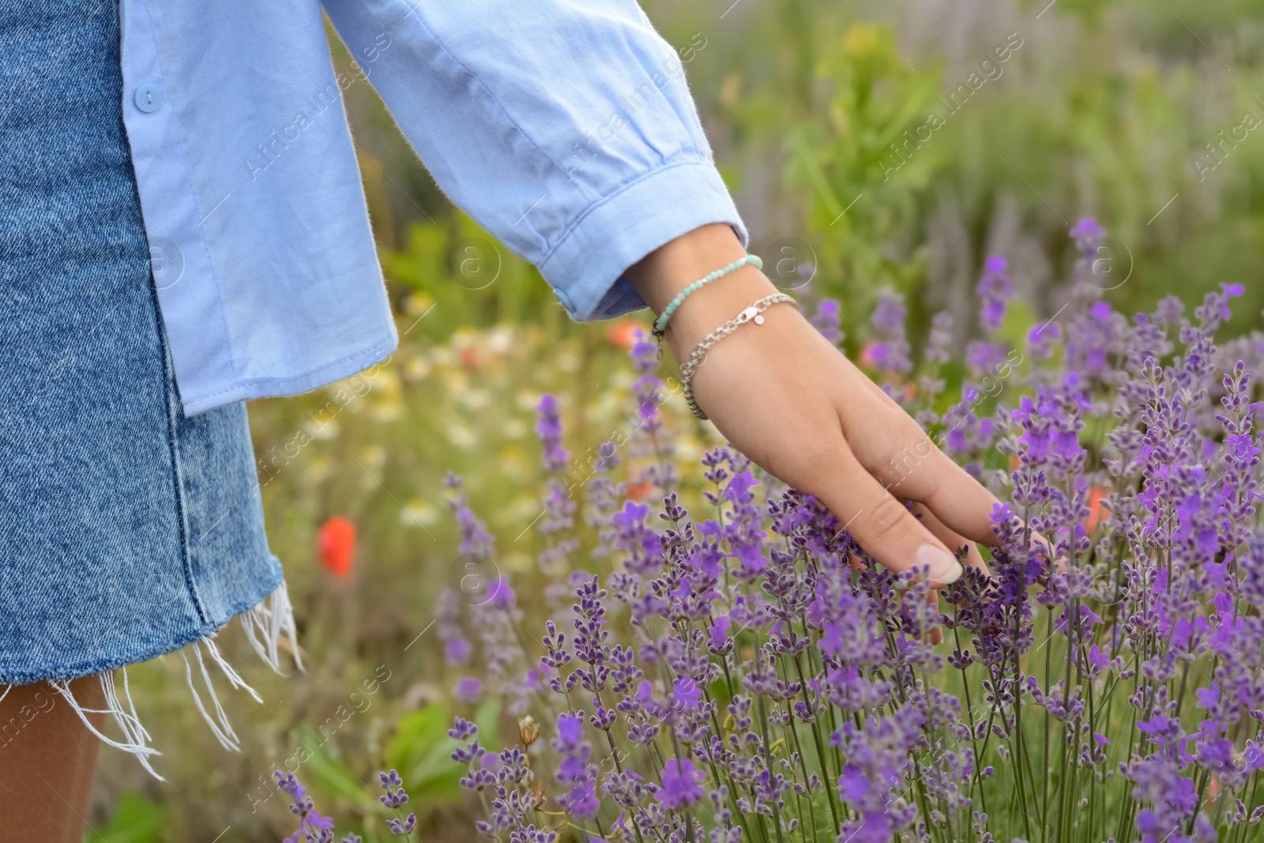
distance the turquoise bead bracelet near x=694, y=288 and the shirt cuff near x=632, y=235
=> Straight line: 4 cm.
